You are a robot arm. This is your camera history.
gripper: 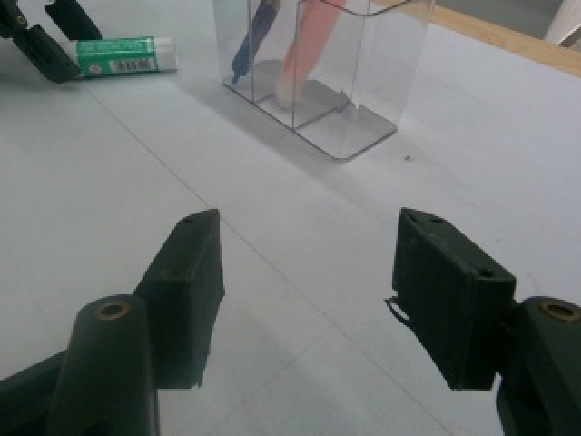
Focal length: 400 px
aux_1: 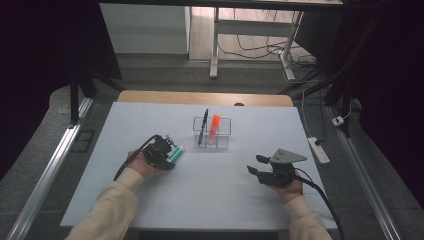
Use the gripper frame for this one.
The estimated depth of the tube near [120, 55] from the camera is 11.2in.
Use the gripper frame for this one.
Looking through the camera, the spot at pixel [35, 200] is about 8.2in away.
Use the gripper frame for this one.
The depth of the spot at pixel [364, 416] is 5.7in.
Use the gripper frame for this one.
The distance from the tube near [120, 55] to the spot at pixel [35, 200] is 5.3in.
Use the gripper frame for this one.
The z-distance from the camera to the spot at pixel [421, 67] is 12.6in.
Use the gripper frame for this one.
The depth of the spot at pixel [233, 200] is 8.5in.
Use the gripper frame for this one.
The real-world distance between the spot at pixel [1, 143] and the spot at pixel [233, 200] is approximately 6.3in.
